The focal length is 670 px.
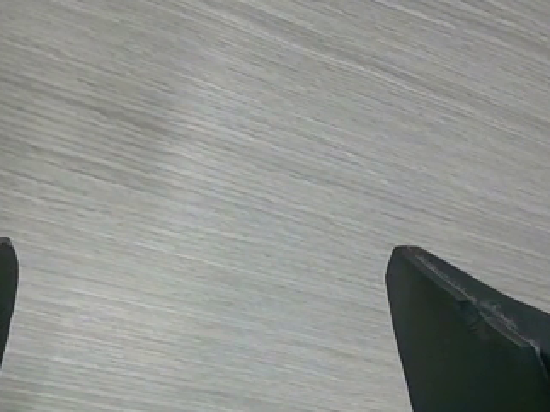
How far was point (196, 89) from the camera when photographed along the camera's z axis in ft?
1.047

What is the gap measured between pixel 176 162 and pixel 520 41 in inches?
7.96

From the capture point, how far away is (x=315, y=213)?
35.4 cm

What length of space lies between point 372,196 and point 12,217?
7.24 inches

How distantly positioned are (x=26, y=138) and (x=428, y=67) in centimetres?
20.9

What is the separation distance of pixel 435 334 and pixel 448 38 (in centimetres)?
26.9

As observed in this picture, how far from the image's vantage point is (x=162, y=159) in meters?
0.321

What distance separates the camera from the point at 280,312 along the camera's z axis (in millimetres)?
360

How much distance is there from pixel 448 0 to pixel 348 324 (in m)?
0.182

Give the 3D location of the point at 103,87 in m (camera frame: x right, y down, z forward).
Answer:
(-0.080, -0.055, 0.304)

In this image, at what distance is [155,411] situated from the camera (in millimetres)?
348

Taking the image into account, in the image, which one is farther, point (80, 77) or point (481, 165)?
point (481, 165)

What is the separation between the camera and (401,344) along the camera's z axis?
0.144 metres

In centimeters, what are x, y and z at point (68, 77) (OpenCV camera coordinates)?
(-9.4, -5.9, 29.8)

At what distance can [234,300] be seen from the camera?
0.350 meters

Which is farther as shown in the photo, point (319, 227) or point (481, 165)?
point (481, 165)

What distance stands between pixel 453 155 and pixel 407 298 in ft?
0.823

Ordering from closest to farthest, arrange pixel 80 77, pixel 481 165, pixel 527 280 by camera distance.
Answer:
1. pixel 80 77
2. pixel 481 165
3. pixel 527 280

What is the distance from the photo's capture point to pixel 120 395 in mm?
340

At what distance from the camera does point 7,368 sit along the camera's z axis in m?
0.317

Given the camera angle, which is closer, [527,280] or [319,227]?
[319,227]

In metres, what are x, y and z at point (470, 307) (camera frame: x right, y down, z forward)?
(0.030, 0.016, 0.108)

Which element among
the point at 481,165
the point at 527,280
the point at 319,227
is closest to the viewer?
the point at 319,227
